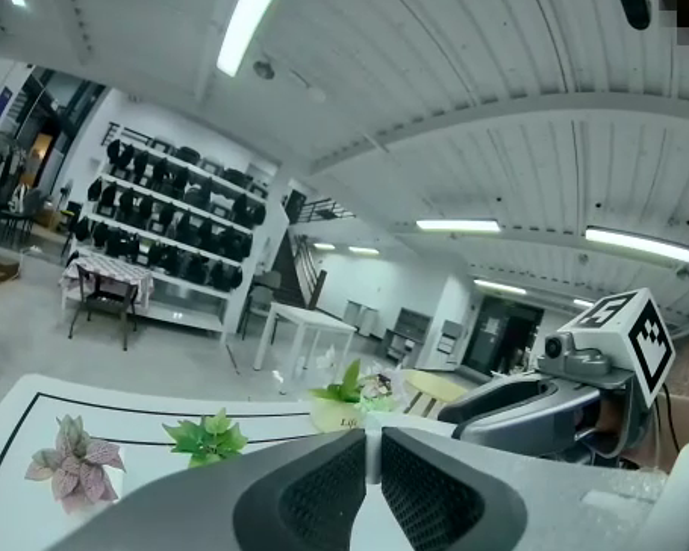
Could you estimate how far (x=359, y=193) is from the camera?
4.119 metres

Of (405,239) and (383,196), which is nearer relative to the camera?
(383,196)

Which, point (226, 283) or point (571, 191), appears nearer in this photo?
point (571, 191)

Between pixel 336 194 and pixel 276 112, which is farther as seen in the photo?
pixel 336 194

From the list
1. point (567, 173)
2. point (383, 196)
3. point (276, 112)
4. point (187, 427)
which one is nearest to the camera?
point (187, 427)

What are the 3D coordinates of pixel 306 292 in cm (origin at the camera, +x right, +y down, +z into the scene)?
(-99.3, 44.4, 598.2)

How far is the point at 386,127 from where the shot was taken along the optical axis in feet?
7.566

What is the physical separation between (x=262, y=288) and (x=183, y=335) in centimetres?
142.2

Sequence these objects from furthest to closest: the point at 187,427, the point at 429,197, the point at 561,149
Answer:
the point at 429,197
the point at 561,149
the point at 187,427

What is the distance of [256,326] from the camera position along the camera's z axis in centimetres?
402.4

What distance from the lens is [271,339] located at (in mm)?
3525

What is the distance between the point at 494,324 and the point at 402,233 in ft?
10.291

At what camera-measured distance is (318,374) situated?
2761mm

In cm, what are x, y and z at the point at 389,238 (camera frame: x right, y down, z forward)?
(98.4, -83.2, 499.8)

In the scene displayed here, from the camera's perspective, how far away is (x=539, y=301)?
13.596ft

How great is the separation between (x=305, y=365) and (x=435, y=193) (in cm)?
299.1

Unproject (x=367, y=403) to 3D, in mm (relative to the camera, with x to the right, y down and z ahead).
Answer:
(40, 245, 394)

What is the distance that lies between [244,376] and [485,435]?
7.994ft

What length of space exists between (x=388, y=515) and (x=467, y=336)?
574.7 cm

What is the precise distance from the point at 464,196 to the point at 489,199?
0.354 metres

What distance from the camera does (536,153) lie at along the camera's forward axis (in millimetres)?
1610

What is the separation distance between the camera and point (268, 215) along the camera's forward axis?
335.1 cm

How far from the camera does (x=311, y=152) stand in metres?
3.351
